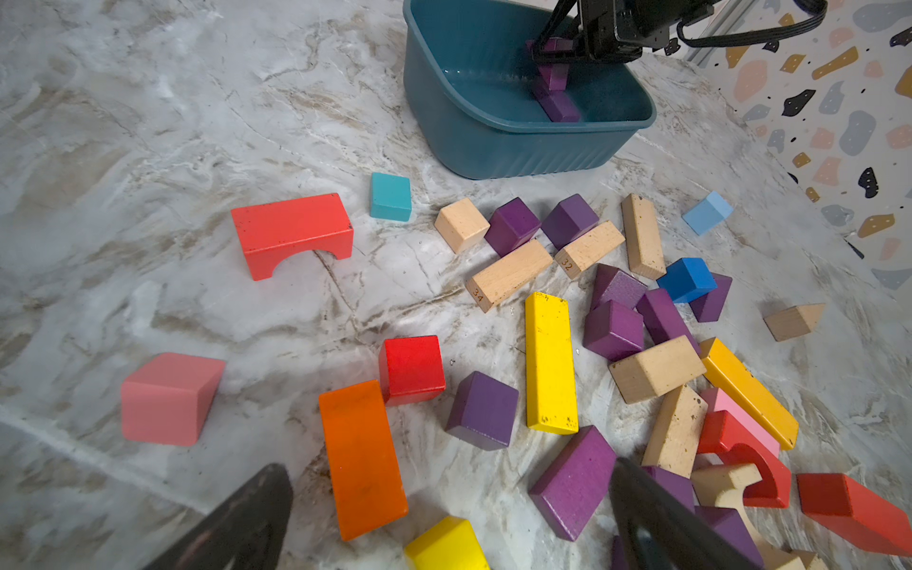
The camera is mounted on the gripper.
Q1. wrist camera vertical offset from the gripper axis to the light blue block @ (x=391, y=188)
I need it in cm. Format: JSON Use signs: + is down.
A1. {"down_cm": -4.6}

Q2. Need the left-right offset of the orange block @ (x=368, y=491) wrt the fingertips. I need it in cm. Format: JSON Use signs: + is right.
A2. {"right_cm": -3.6}

Q3. How much left-right adjustment before the fingers are lined up with the teal storage bin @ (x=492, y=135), in cm? Format: JSON Count right as positive.
A3. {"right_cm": 3.0}

Q4. What's the lateral misalignment of the bright blue wooden cube @ (x=688, y=281) relative to the jaws, in cm? Format: JSON Count right as positive.
A4. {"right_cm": 20.7}

Q5. The light blue block @ (x=391, y=188): how far in front of the fingers, along the direction the hand points, in cm? Format: JSON
A5. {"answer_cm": 17.4}

Q6. You're trying to reach the light blue block @ (x=391, y=188). Move left or right? Format: JSON
A6. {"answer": "left"}

